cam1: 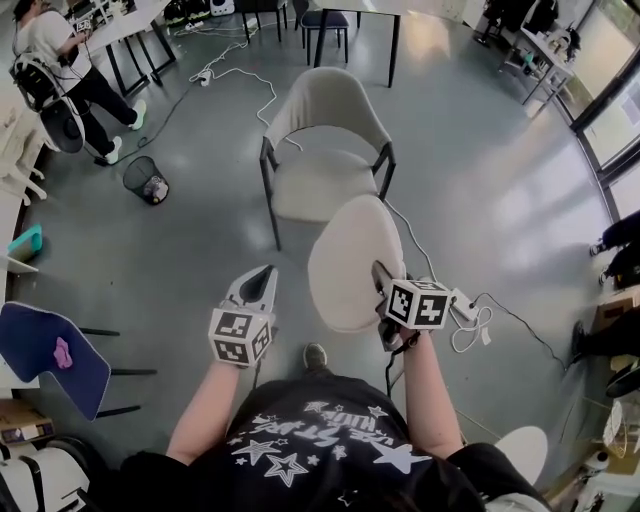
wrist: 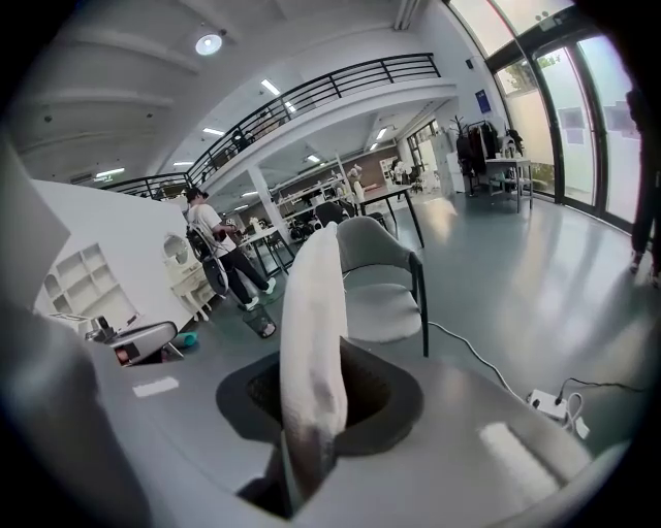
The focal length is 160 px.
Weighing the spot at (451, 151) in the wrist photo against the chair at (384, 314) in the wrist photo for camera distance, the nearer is the chair at (384, 314) in the wrist photo.
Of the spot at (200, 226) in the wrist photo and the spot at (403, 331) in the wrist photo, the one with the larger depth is the spot at (200, 226) in the wrist photo.
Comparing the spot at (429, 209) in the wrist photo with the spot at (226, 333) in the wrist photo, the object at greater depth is the spot at (429, 209) in the wrist photo.
